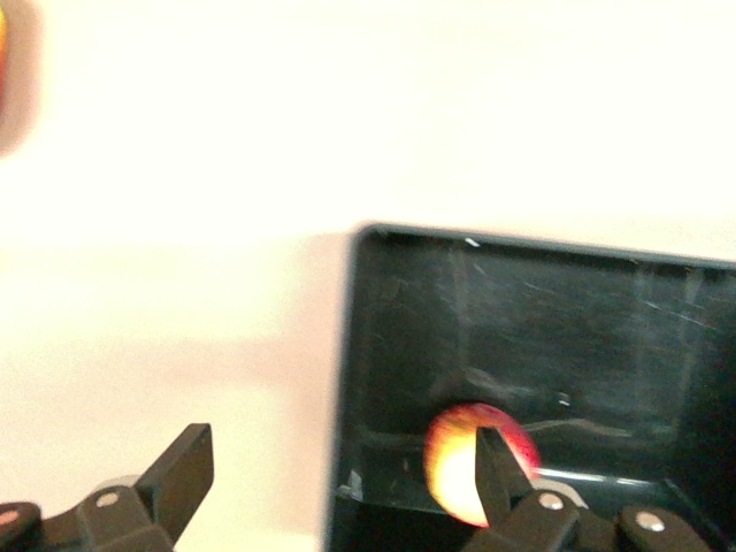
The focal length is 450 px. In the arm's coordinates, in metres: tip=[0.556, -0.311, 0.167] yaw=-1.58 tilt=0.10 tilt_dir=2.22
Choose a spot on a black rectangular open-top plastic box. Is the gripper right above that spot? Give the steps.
Black rectangular open-top plastic box: pixel (604, 347)
Spot straight below the gripper: (375, 330)
Error right in the image: about 0.165 m
Error up in the image: about -0.012 m
Image right, in the arm's axes = (cos(yaw), sin(yaw)) = (cos(-1.58), sin(-1.58)) = (-0.009, -1.000)
Image up, in the arm's axes = (-sin(yaw), cos(yaw)) = (1.000, -0.009)
Move = error right * image right + error up * image up = 0.165 * (-0.009, -1.000) + (-0.012) * (1.000, -0.009) = (-0.013, -0.165) m
New position = tip + move = (0.556, -0.311) + (-0.013, -0.165) = (0.543, -0.476) m
Distance to move = sqrt((-0.013)^2 + (-0.165)^2) = 0.166 m
Lined up (within 0.02 m)? 0.166 >= 0.02, so no
